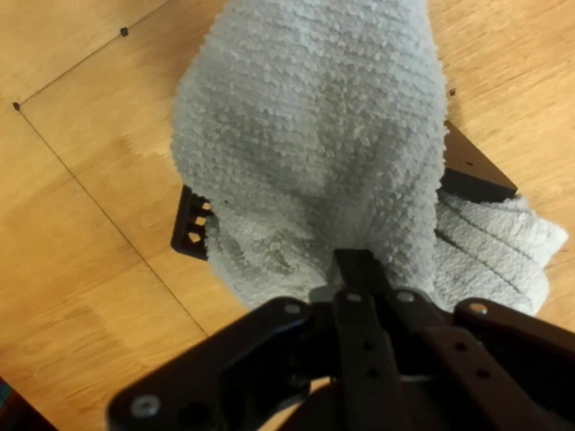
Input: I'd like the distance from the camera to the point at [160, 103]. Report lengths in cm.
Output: Approximately 31.0 centimetres.
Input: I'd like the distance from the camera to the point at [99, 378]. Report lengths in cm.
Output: Approximately 43.9 centimetres.
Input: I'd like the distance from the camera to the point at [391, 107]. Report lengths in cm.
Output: Approximately 14.4 centimetres.
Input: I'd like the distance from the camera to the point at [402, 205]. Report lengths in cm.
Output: Approximately 14.8 centimetres.
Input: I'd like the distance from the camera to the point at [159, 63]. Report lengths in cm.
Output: Approximately 29.8 centimetres.
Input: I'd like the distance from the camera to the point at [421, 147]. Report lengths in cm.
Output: Approximately 14.4 centimetres.
